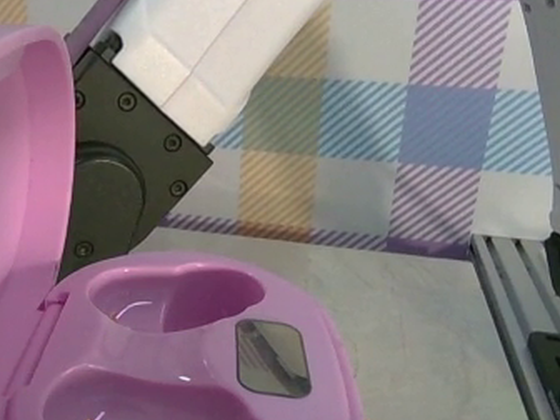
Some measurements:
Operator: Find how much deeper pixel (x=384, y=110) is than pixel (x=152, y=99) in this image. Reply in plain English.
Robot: That's about 52.2 centimeters.
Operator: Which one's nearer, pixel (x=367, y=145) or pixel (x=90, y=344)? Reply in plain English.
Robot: Pixel (x=90, y=344), I think.
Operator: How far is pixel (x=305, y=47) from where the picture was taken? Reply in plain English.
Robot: It's 72.2 centimeters away.
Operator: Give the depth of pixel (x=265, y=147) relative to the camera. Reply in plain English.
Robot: That's 76.6 centimeters.
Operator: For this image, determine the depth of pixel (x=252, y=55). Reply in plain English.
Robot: 23.1 centimeters from the camera.
